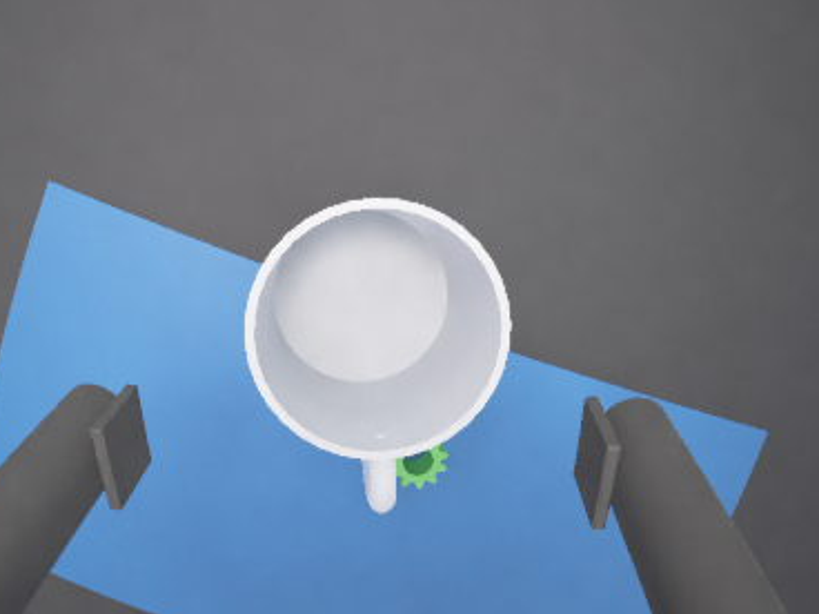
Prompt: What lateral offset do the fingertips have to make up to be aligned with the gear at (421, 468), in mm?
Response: Right 14 mm

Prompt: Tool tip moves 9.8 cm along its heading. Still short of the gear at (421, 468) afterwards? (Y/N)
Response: Y

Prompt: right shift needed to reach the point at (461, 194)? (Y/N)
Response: Y

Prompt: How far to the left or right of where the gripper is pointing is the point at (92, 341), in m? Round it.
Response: Left 0.14 m

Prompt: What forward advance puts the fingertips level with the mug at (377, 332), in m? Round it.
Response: 0.18 m

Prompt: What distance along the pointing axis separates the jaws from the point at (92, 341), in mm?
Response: 163 mm

